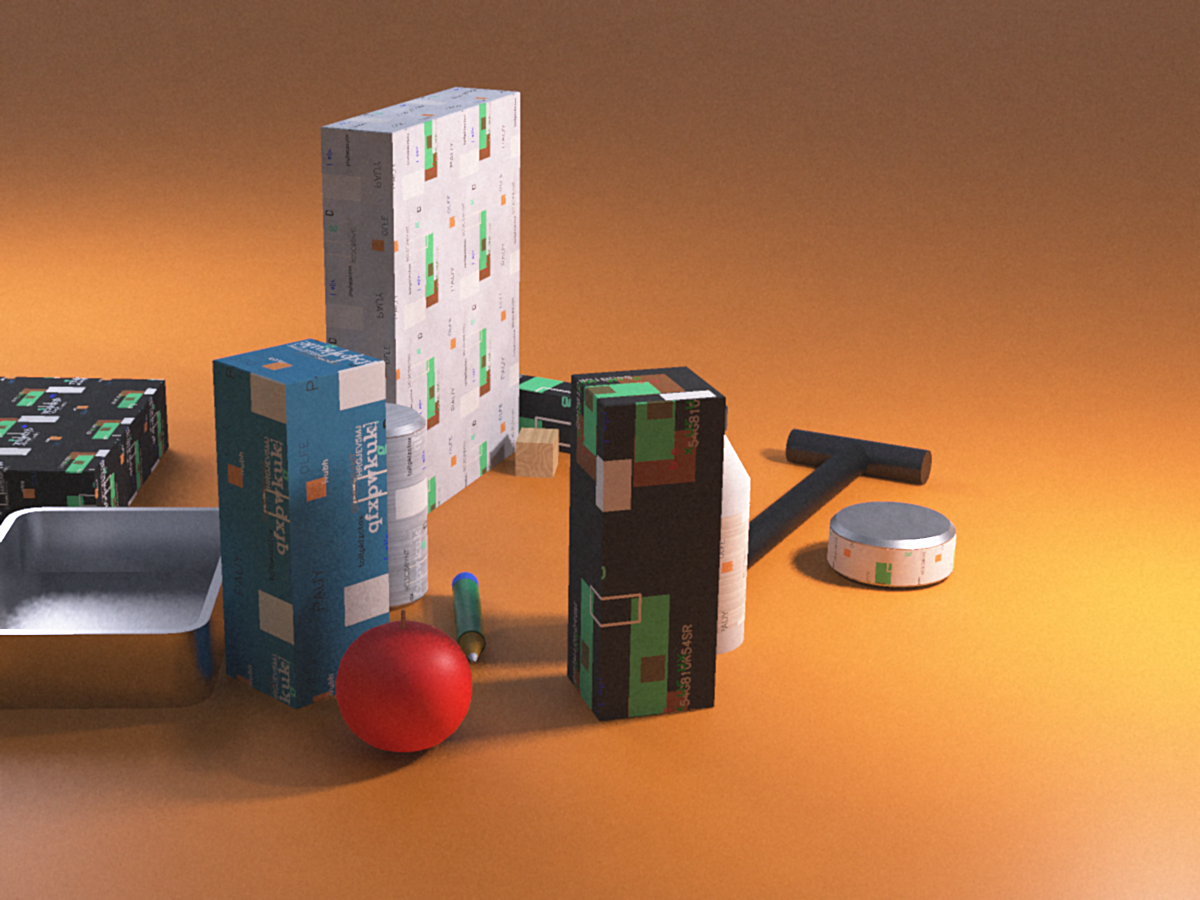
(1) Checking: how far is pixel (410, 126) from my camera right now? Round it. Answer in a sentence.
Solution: The camera is 4 ft from pixel (410, 126).
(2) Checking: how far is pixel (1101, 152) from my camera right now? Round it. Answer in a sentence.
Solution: The camera is 10 ft from pixel (1101, 152).
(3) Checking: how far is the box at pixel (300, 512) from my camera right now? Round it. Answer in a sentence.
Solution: The camera is 4 ft from the box at pixel (300, 512).
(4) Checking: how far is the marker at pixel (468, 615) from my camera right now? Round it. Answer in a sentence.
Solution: The camera is 4 ft from the marker at pixel (468, 615).
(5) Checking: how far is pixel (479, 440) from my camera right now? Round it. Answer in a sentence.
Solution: The camera is 5 ft from pixel (479, 440).
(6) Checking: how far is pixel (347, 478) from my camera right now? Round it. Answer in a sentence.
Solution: The camera is 4 ft from pixel (347, 478).
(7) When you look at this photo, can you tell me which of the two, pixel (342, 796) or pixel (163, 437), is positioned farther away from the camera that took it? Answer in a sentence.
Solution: Pixel (163, 437) is more distant.
